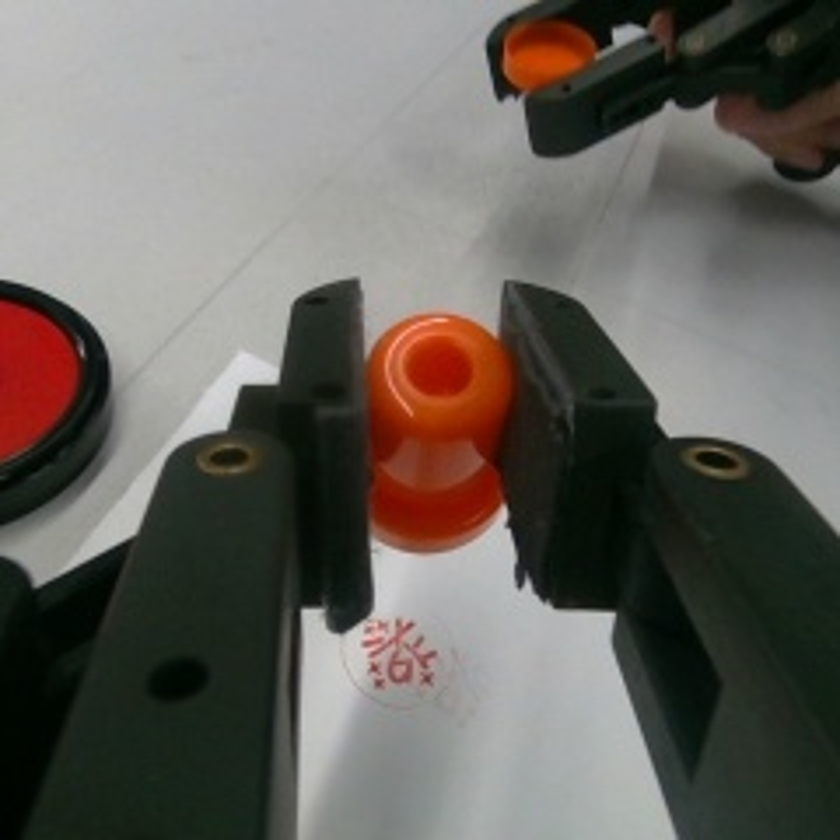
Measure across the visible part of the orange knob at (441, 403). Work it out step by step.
Physical size ≈ 3.1 cm
Endpoints: (441, 316), (441, 547)
Size in pixels = 547 - 316 = 231 px
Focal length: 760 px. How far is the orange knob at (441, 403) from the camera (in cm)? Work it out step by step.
Depth = focal length · physical size / size in pixels = 760 · 3.1 / 231 = 10.2 cm
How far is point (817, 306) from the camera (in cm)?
26.9
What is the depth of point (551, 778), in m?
0.145
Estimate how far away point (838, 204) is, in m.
0.323
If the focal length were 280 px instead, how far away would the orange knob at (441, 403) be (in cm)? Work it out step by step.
Depth = focal length · physical size / size in pixels = 280 · 3.1 / 231 = 3.8 cm
